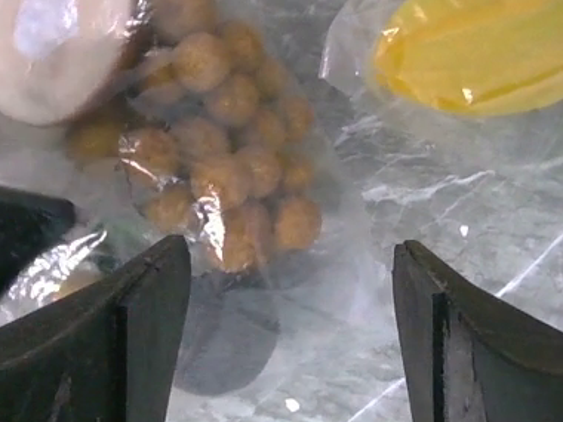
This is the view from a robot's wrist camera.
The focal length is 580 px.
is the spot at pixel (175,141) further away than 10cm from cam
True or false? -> True.
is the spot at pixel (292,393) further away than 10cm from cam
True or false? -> True.
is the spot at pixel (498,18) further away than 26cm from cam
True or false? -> False.
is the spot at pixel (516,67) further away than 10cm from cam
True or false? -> True.
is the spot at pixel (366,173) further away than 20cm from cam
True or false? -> True.
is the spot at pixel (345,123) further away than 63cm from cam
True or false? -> False.
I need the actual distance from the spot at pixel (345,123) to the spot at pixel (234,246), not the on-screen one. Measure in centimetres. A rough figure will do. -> I get 9cm.
